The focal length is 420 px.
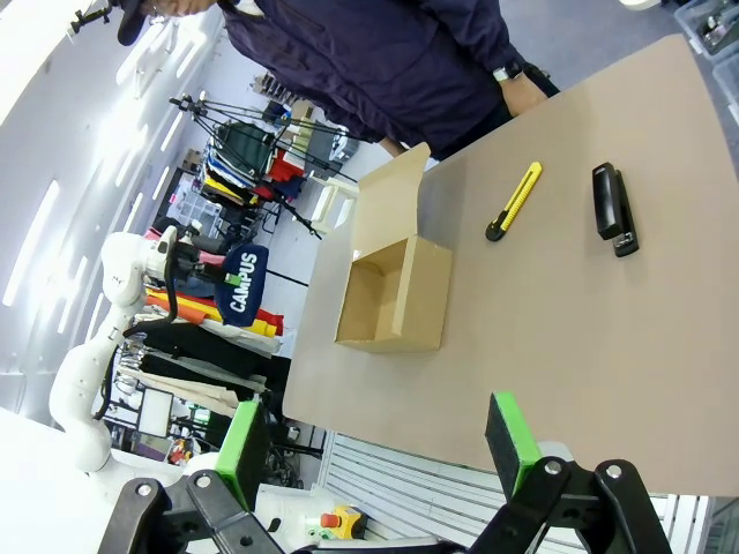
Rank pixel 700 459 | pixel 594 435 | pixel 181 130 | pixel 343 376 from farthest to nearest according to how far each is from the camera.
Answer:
pixel 181 130, pixel 343 376, pixel 594 435, pixel 700 459

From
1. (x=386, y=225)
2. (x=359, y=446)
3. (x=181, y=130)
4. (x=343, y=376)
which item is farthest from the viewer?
(x=181, y=130)

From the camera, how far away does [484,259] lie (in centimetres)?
66.8

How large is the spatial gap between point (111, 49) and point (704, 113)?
398.7cm

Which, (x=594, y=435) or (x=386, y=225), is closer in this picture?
(x=594, y=435)

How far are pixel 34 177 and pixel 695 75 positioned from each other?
3.54 metres

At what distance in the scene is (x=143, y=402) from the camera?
141.4 cm

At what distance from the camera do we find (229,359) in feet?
7.11

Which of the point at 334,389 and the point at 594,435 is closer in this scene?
the point at 594,435

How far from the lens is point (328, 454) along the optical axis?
118.3cm

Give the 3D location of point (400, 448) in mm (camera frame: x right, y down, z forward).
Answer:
(51, 283, 694)

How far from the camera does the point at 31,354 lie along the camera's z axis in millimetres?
3295

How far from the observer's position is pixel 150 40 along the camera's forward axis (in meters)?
3.54

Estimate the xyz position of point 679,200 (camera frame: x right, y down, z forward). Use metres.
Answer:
(0.359, -0.101, 0.385)

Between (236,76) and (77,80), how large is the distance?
358.4 cm

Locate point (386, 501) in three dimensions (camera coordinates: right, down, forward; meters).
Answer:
(0.036, 0.495, 0.877)

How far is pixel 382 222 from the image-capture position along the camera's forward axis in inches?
32.32

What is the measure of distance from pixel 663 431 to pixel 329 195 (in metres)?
2.97

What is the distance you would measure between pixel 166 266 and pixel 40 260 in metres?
3.34

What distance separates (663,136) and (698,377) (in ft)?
1.00

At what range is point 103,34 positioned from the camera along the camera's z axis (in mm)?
2390

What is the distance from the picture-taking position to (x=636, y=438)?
0.35 metres

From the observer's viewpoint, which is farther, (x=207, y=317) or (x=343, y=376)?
(x=207, y=317)
